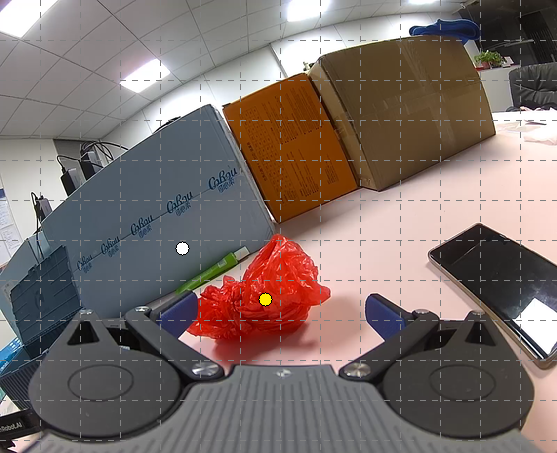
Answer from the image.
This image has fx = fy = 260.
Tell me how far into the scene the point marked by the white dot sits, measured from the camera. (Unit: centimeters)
42.8cm
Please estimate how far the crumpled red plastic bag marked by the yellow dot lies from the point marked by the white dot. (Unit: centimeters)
30.0cm
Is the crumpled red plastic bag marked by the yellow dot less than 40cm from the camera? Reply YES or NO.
YES
